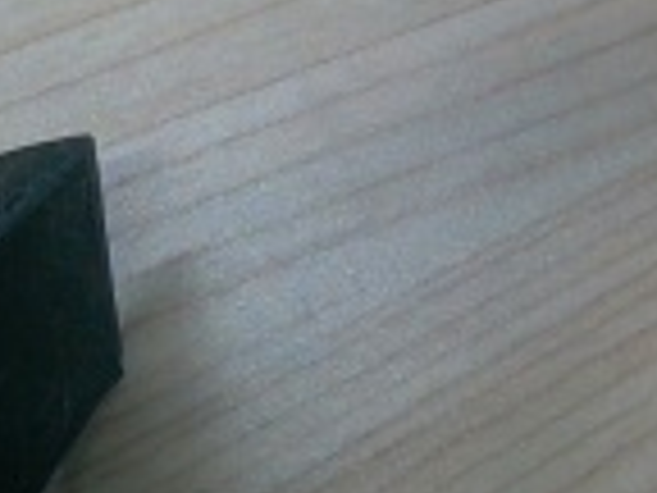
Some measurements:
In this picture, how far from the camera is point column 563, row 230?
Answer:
10.2cm, roughly.
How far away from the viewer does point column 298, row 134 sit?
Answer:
About 11.1cm.
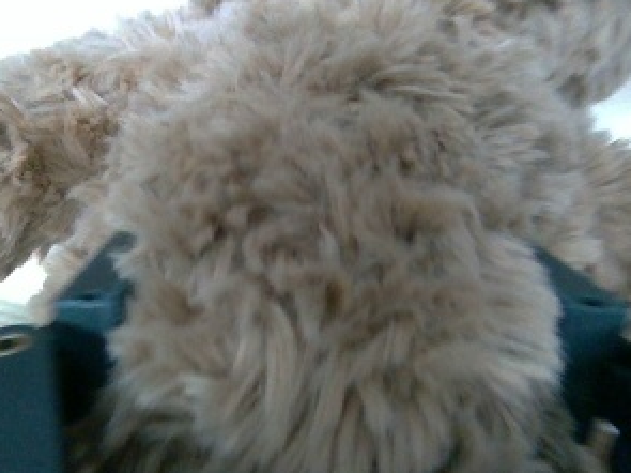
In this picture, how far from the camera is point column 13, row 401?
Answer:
5.3cm, roughly.
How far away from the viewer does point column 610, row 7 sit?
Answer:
About 11.8cm.
